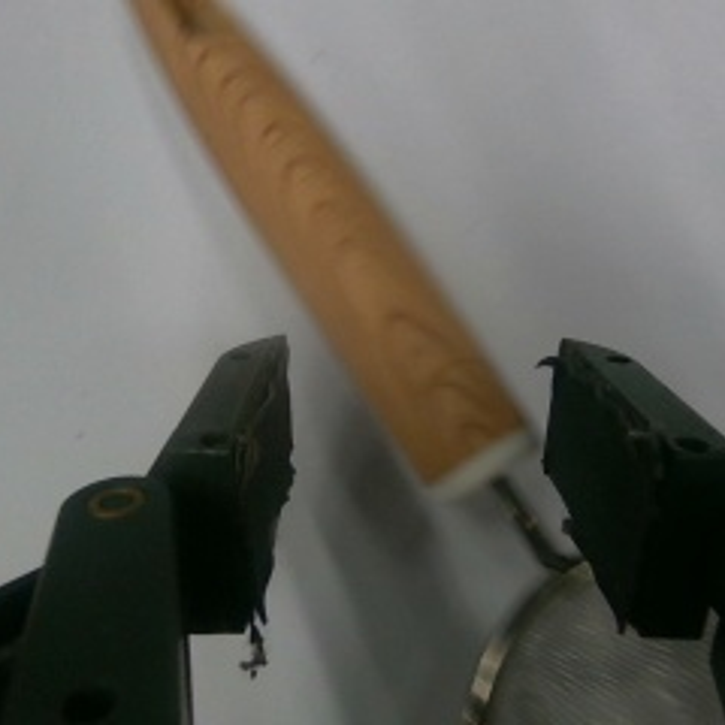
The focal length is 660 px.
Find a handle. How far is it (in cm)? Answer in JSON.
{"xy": [397, 336], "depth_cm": 10.4}
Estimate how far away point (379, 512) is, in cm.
12.7
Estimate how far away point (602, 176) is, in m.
0.137
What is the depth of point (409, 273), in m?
0.108
